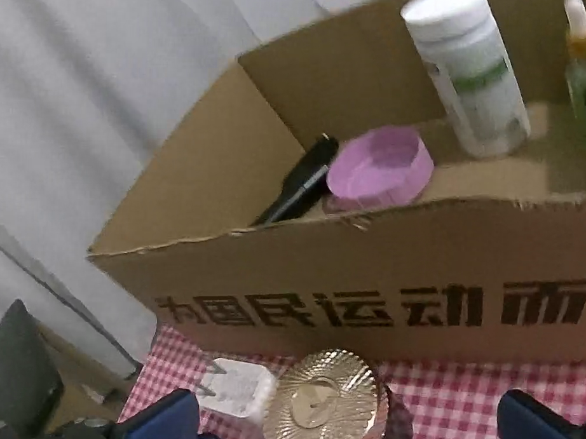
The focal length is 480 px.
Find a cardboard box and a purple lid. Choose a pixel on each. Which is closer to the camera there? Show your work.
Cardboard box: pixel (557, 249), depth ≈ 14.6 cm
Purple lid: pixel (380, 169), depth ≈ 35.4 cm
Comparison: 14.6 < 35.4
Closer to the camera: cardboard box
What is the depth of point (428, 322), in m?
0.21
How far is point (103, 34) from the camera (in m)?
1.06
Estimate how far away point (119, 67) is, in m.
1.12
